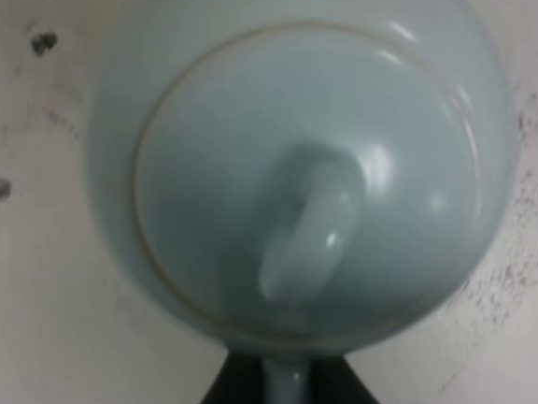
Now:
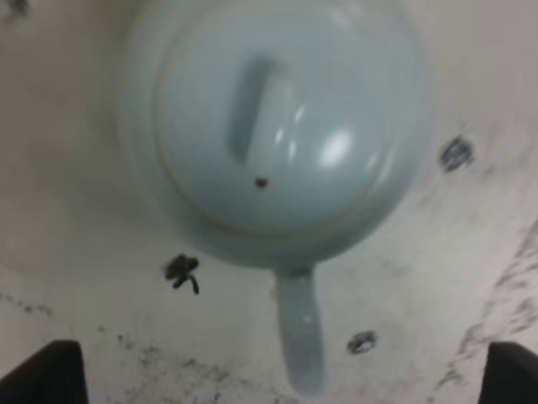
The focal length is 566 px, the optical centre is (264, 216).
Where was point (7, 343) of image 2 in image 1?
[51, 165]
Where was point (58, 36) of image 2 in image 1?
out of view
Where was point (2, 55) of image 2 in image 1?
out of view
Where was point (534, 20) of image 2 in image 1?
out of view
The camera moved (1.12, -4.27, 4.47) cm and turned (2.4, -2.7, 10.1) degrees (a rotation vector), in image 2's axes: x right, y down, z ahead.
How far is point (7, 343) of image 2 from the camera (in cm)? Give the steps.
Same point in image 1: (51, 165)
Lens distortion: small
Corrected for the turn = (51, 165) rotated by (-2.4, 2.7, -10.1) degrees = (78, 224)
Parallax in y = 224 - 343 = -119 px
Pixels from centre = 224 - 216 = 8 px
Depth = (focal length · move down - pixels from centre · move ahead) / parallax = (566 · (-4.27) - 8 · 4.47) / (-119) = (-2416.82 - 35.76) / (-119) = -2452.58 / (-119) = 20.6 cm
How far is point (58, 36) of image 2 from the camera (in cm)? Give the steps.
Same point in image 1: out of view, so can't triangulate
Depth by eye ≈ 17.8 cm
